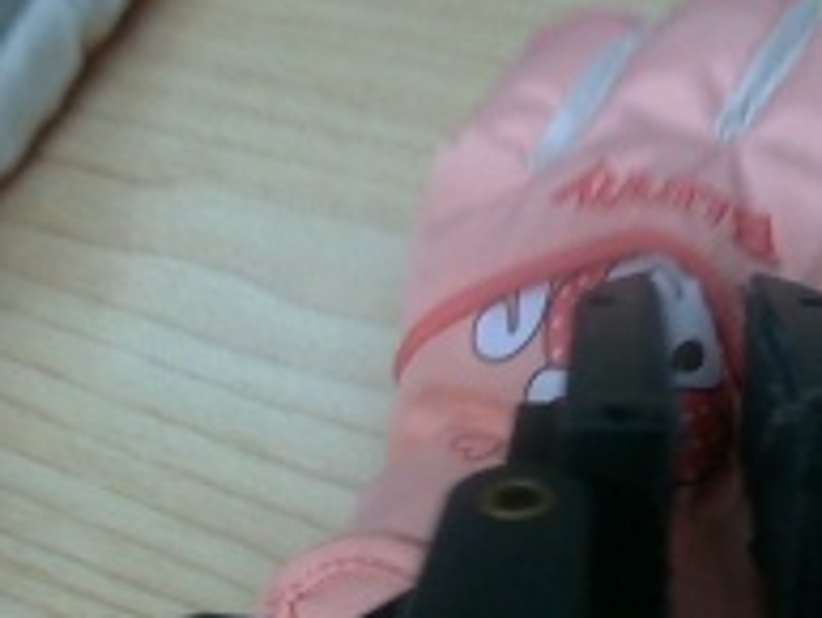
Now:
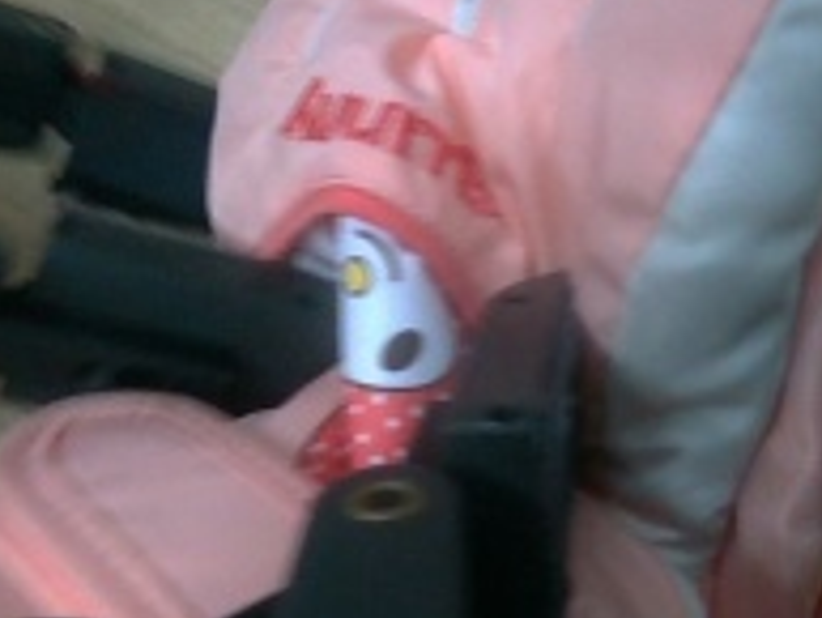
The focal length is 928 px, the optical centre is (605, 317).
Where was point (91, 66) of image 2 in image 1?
moved
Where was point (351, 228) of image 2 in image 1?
moved
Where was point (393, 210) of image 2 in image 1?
moved
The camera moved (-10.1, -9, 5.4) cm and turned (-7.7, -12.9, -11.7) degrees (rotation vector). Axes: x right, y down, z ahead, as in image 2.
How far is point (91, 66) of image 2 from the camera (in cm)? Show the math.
Same point in image 1: it moved, so can't triangulate
Depth ~ 12.6 cm
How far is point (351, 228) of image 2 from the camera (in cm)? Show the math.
Same point in image 1: it moved, so can't triangulate
Depth ~ 9.3 cm
